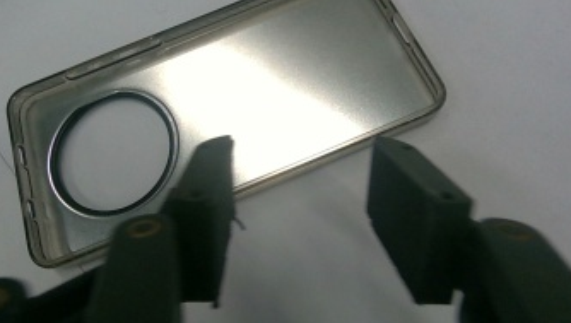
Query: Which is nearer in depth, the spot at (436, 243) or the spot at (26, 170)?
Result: the spot at (436, 243)
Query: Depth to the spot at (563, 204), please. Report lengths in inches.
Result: 5.3 in
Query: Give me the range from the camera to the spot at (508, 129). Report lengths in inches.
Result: 5.6 in
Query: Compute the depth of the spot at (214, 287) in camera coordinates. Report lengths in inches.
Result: 3.0 in
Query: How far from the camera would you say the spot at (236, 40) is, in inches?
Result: 6.4 in
